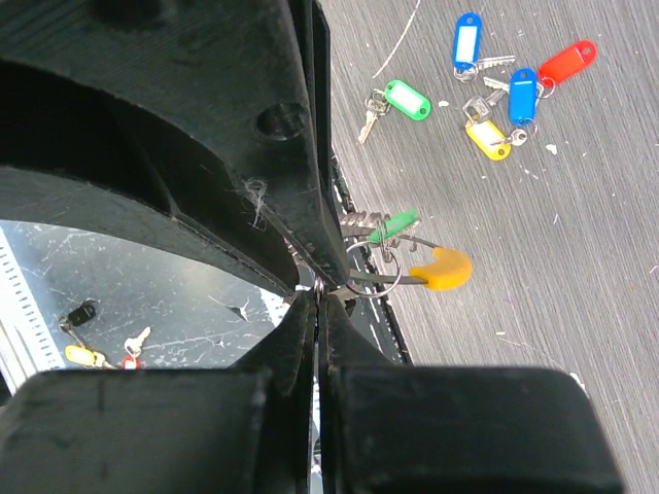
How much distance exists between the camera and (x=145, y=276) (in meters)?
0.503

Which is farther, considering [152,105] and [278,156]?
[278,156]

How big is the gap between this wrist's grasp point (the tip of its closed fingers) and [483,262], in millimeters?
296

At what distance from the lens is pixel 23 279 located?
557 millimetres

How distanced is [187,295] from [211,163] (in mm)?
425

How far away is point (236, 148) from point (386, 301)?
15.22 inches

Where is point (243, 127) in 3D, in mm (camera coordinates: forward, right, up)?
(58, -12, 18)

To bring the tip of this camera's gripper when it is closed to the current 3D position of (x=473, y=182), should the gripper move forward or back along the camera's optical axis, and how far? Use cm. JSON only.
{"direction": "forward", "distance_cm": 23.7}

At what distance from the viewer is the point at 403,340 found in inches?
17.27

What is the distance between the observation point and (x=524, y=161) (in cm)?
37.1

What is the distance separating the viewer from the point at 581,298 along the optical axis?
0.382 metres

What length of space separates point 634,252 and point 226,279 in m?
0.413

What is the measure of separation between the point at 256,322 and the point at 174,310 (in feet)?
0.363

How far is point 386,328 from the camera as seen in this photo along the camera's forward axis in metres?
0.439

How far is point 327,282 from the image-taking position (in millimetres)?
133

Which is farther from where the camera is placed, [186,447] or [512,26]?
[512,26]

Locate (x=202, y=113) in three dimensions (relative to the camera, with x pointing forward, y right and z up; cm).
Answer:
(5.1, -1.5, 1.8)

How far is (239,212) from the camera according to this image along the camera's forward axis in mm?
107

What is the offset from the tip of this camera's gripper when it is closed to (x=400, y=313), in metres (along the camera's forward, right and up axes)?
(0.282, 0.083, -0.048)

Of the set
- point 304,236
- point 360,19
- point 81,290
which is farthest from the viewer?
point 81,290

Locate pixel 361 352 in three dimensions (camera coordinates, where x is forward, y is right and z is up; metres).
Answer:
(0.087, 0.008, -0.022)

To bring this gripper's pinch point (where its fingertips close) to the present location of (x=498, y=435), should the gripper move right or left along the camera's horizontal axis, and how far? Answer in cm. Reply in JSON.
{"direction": "right", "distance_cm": 1.6}

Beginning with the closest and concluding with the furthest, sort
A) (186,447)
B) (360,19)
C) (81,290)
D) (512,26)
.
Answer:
(186,447)
(512,26)
(360,19)
(81,290)

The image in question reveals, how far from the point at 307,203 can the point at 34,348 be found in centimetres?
66.1

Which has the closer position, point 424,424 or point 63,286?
point 424,424

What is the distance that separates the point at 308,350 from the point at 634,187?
0.390 meters

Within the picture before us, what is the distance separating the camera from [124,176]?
6.7 cm
